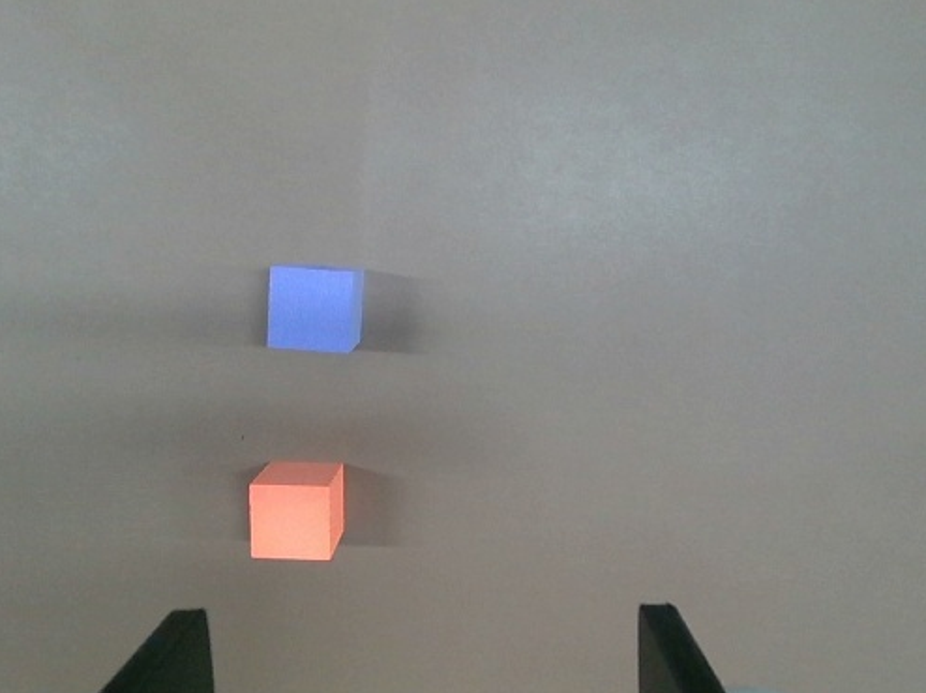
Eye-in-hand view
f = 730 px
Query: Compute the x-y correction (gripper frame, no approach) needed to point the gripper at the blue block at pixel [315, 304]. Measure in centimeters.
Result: Left 10.0 centimeters / up 5.4 centimeters
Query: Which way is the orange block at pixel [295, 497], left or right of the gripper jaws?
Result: Left
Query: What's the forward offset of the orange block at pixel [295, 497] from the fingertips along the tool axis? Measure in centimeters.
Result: 38.5 centimeters
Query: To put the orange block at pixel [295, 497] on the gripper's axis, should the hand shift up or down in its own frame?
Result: Down
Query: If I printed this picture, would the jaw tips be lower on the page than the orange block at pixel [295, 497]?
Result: Yes
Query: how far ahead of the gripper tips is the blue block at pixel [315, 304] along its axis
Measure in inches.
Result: 14.7 inches
